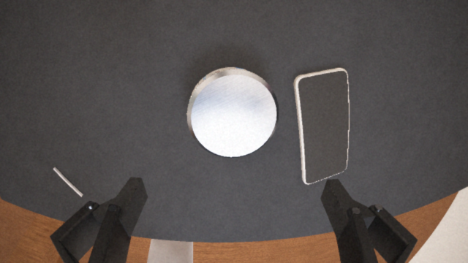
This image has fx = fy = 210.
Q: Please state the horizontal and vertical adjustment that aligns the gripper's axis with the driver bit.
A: Left: 23.0 cm, then down: 7.8 cm.
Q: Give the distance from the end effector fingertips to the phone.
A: 16.1 cm.
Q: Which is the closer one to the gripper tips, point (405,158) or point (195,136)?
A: Point (195,136).
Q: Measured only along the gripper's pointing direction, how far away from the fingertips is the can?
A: 8.3 cm.
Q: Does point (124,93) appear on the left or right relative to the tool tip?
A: Left.
